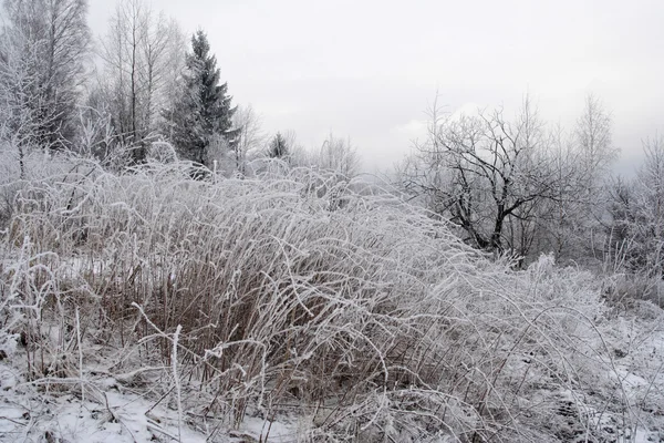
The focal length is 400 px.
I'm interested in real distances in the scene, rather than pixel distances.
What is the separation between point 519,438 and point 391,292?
2.86 ft

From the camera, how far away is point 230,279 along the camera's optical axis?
5.57ft

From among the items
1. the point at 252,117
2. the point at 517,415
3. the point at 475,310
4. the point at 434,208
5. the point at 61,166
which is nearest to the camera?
the point at 517,415

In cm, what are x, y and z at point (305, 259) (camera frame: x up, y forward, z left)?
(-21, 217, 14)

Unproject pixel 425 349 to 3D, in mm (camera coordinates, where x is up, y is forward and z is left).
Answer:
(-645, 1994, -472)

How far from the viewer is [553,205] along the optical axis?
1608 centimetres

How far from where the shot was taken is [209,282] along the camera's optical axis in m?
1.90

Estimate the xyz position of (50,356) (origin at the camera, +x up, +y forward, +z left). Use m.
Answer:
(-0.54, 1.58, 1.12)

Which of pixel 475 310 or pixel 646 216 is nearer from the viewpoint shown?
pixel 475 310

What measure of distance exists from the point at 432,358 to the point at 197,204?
1598 mm

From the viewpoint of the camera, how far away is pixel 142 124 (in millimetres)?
23078

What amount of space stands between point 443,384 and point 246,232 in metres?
1.28

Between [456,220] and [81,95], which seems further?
[81,95]

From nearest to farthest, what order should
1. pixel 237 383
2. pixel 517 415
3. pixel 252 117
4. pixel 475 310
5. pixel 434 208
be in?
pixel 237 383 < pixel 517 415 < pixel 475 310 < pixel 434 208 < pixel 252 117

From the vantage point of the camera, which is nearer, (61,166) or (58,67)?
(61,166)

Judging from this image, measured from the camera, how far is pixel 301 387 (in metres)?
1.75

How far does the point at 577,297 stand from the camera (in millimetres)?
4188

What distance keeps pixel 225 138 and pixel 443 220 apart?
23.0 m

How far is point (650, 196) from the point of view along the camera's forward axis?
19.0 meters

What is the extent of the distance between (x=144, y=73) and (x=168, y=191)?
84.6 feet

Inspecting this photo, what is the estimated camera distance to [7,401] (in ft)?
4.33

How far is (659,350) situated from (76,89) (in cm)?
2725

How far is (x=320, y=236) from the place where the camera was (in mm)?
2318
